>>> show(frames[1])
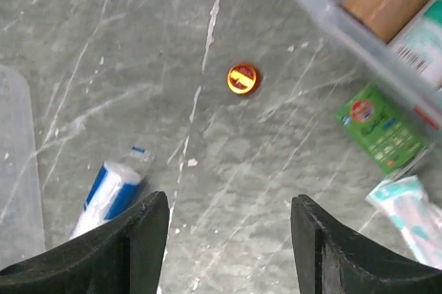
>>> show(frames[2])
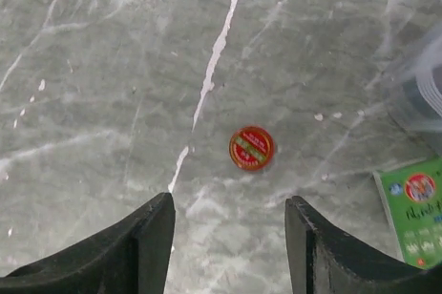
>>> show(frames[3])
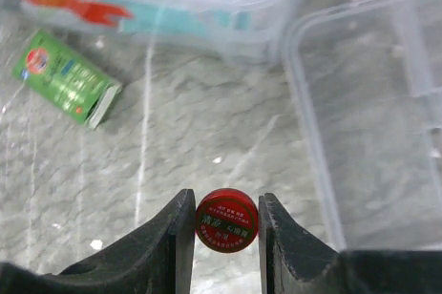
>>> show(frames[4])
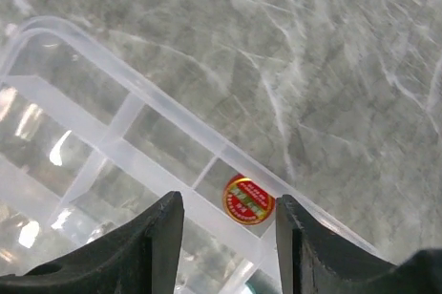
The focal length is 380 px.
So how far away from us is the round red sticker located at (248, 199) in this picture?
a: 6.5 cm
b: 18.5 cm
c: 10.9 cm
b: 18.5 cm
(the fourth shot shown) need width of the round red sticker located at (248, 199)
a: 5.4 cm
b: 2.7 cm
b: 2.7 cm
